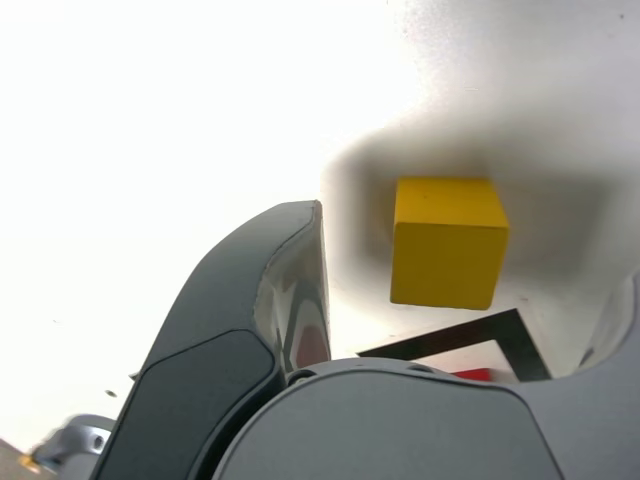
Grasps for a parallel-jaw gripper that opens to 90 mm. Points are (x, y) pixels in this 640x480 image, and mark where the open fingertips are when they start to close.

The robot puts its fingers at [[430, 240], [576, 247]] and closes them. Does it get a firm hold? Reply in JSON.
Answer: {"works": false, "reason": "finger_hits_object"}

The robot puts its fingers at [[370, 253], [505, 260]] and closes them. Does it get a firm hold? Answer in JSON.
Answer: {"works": true}

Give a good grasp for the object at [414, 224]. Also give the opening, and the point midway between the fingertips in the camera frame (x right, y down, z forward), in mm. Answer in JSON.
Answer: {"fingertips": [[369, 223], [516, 232]], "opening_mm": 62, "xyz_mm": [53, -5, 168]}

